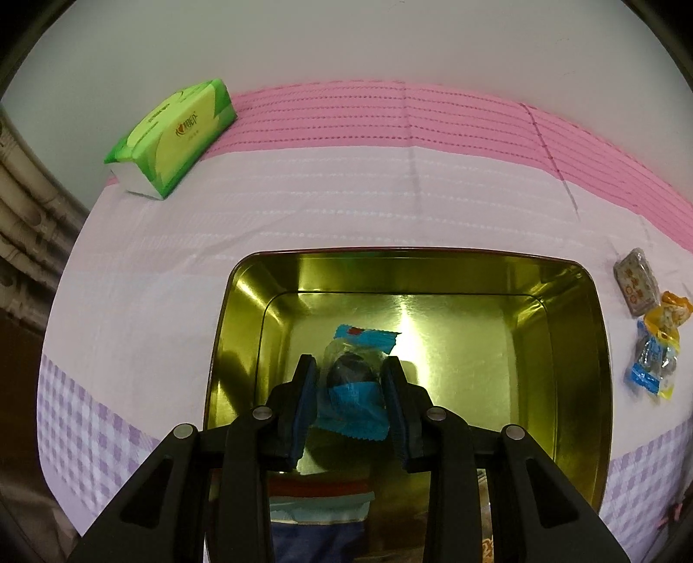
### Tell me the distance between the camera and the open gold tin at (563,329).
about 11.1 cm

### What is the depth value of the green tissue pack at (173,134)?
about 17.7 cm

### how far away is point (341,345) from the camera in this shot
about 11.6 cm

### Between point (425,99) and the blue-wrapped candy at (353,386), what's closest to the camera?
the blue-wrapped candy at (353,386)

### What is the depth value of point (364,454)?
about 11.4 cm

